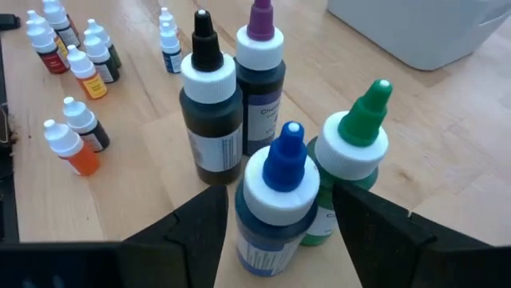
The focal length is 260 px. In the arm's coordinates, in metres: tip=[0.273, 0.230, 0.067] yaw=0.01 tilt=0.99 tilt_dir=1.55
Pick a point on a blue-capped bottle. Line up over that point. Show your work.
Blue-capped bottle: at (275, 203)
Going straight down, the gripper lands at: (281, 189)
Offset right in the image ≈ -0.005 m
Offset up in the image ≈ -0.014 m
Image right, in the arm's axes = (cos(yaw), sin(yaw)) = (cos(0.01), sin(0.01)) = (1.000, 0.010)
Image up, in the arm's axes = (-sin(yaw), cos(yaw)) = (-0.010, 1.000)
Move = offset right · image right + offset up · image up = -0.005 · (1.000, 0.010) + (-0.014) · (-0.010, 1.000) = (-0.005, -0.014) m
New position = tip + move = (0.273, 0.230) + (-0.005, -0.014) = (0.268, 0.216) m
Distance to move = √((-0.005)² + (-0.014)²) = 0.015 m
Lined up already (within 0.02 m)? 0.015 < 0.02, so yes
